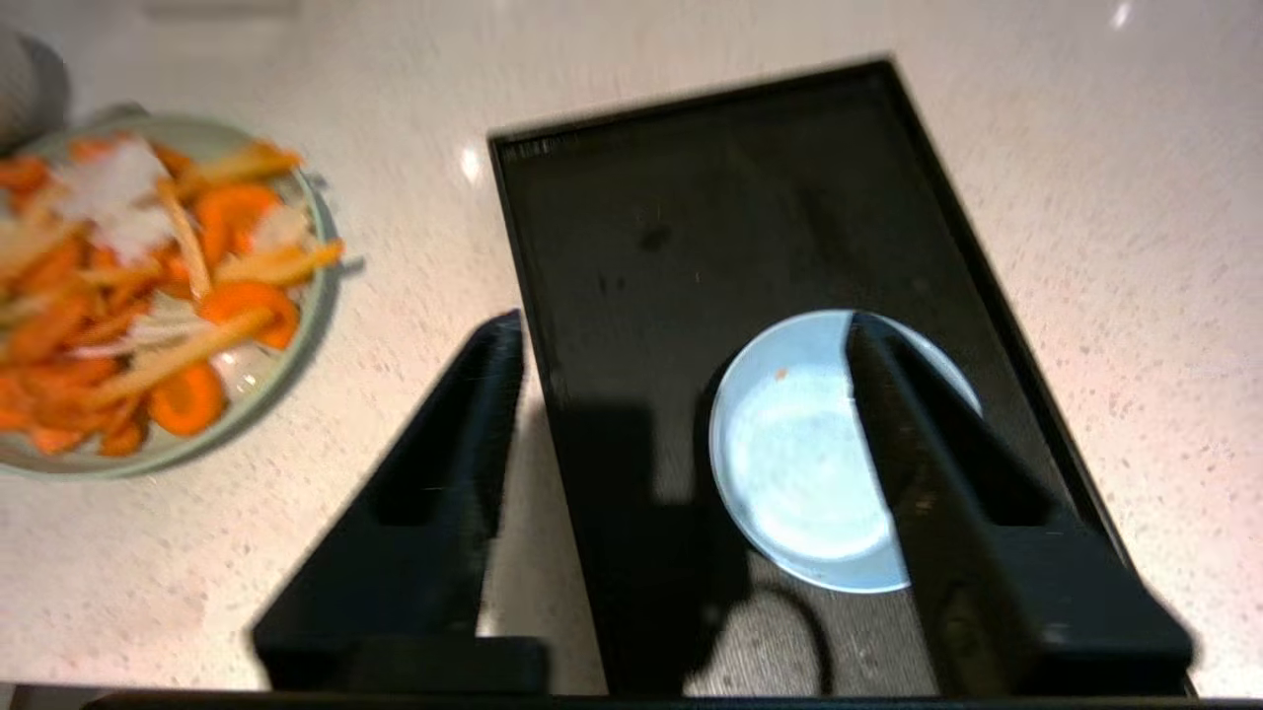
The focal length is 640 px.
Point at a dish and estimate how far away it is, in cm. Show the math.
Location: (795, 479)
Opposite edges: (770, 327), (823, 585)
Size in pixels = sqrt((823 - 770)^2 + (585 - 327)^2) = 263 px
Actual size: about 11.5 cm
Depth = focal length * actual size / size in pixels = 640 * 11.5 / 263 = 28.0 cm
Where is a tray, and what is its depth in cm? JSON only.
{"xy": [716, 213], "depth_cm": 34.8}
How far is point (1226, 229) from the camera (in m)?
0.366
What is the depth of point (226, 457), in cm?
31.1
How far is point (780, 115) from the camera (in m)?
0.366
